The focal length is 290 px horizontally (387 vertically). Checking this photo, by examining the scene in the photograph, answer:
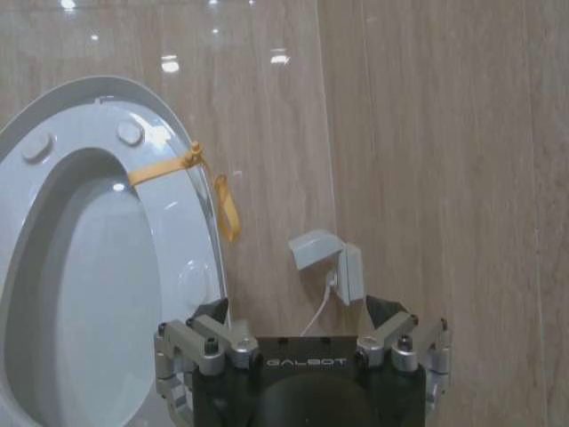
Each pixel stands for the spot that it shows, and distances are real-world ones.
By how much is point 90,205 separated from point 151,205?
0.13 metres

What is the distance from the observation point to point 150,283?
420mm

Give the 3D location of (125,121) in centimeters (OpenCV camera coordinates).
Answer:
(-24.2, -10.7, 43.1)

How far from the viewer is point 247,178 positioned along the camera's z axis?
689mm

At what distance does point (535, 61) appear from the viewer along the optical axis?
24.1cm

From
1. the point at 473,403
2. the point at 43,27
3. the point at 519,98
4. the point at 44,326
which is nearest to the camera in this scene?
the point at 519,98

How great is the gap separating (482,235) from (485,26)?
6.26 inches

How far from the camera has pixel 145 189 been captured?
0.40 m

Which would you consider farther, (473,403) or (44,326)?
(44,326)

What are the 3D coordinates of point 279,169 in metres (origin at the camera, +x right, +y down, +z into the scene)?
(-0.018, -0.086, 0.699)

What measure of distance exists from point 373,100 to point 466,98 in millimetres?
225

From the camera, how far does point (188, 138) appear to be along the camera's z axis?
17.09 inches

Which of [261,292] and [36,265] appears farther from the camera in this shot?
[261,292]

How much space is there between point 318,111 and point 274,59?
0.483 feet

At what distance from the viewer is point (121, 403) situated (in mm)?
399

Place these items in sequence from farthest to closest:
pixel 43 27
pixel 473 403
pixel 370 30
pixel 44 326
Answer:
pixel 43 27, pixel 370 30, pixel 44 326, pixel 473 403

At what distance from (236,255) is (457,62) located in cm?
51.2

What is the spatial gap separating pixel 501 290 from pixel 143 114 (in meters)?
0.50

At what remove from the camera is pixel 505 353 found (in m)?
0.29

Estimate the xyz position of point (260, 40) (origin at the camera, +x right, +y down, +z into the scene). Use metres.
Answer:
(-0.065, -0.328, 0.715)

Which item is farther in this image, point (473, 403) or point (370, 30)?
point (370, 30)

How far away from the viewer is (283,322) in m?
0.68

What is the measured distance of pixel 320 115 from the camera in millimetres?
719
